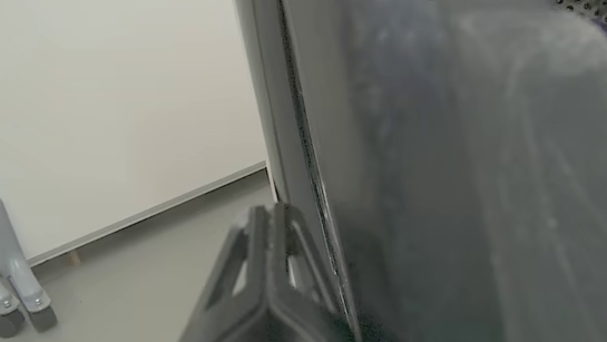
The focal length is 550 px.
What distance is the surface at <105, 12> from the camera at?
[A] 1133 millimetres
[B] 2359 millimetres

[A] 1133 millimetres

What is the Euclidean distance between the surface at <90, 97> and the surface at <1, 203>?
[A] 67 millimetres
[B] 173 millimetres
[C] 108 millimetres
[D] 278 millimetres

[D] 278 millimetres

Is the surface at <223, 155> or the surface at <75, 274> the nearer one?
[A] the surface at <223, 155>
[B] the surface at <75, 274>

[B] the surface at <75, 274>

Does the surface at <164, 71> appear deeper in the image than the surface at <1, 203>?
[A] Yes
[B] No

[A] Yes

